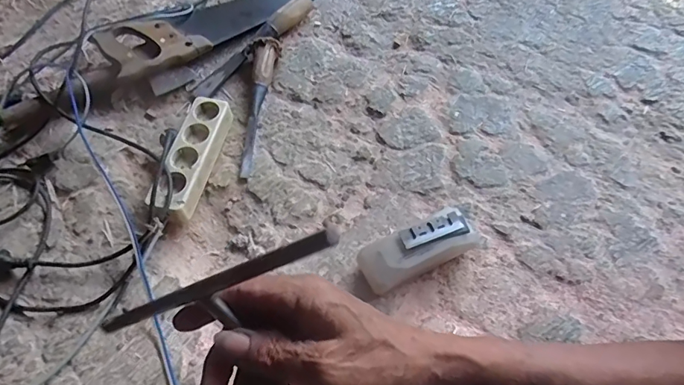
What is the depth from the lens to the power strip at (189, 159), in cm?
68.7
